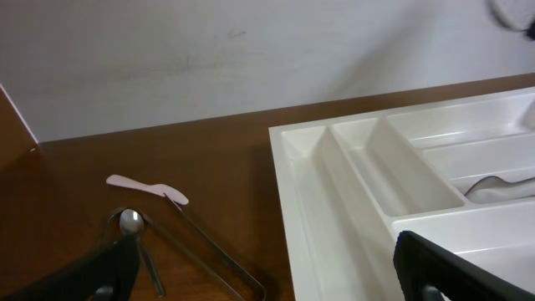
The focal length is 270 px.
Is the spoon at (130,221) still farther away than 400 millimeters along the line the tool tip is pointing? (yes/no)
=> No
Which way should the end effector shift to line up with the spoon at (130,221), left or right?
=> Left
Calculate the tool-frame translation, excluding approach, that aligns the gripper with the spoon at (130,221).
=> Left: 175 millimeters, then down: 158 millimeters
